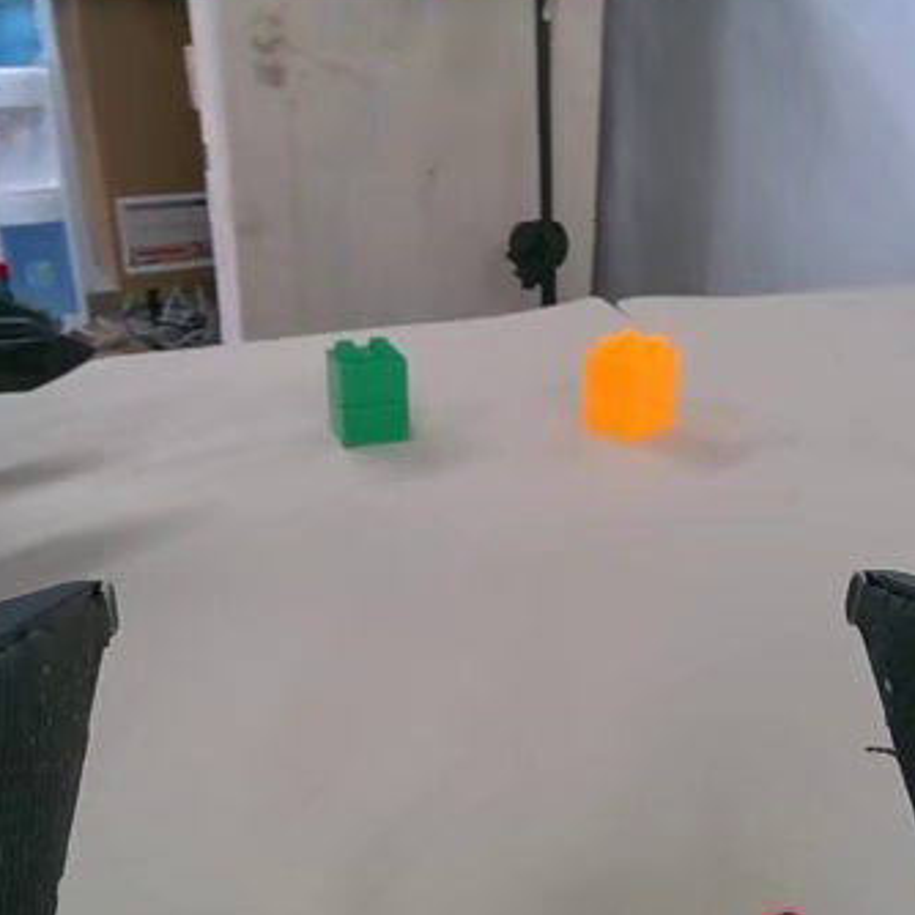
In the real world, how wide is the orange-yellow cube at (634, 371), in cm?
4.3 centimeters

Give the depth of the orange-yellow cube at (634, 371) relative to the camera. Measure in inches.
19.2 inches

